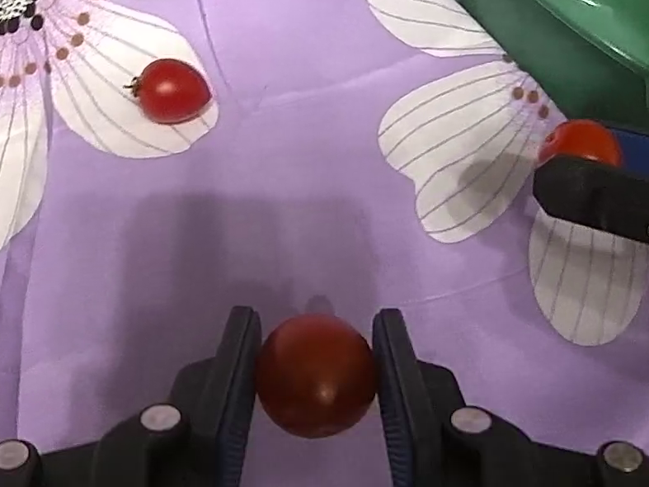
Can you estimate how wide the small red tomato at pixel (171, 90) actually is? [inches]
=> 1 inch
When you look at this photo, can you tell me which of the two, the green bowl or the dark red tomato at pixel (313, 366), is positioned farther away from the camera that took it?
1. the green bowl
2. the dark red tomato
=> 1
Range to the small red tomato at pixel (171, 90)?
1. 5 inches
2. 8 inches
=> 2
